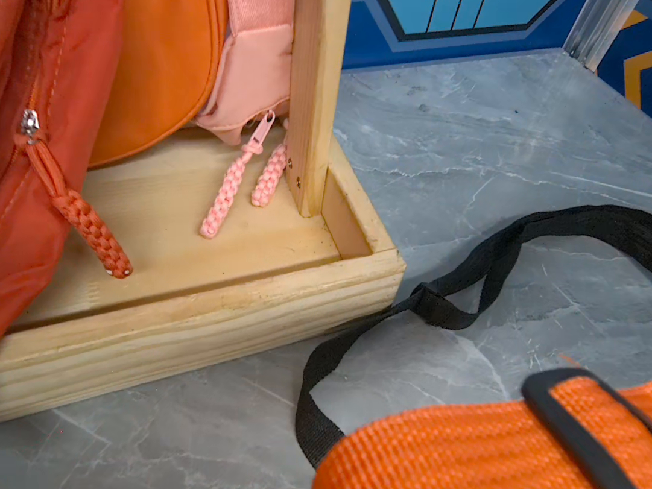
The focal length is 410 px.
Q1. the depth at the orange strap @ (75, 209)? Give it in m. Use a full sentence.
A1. The orange strap @ (75, 209) has a depth from the camera of 0.204 m.

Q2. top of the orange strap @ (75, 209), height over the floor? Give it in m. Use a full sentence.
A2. The top of the orange strap @ (75, 209) is 0.105 m above the floor.

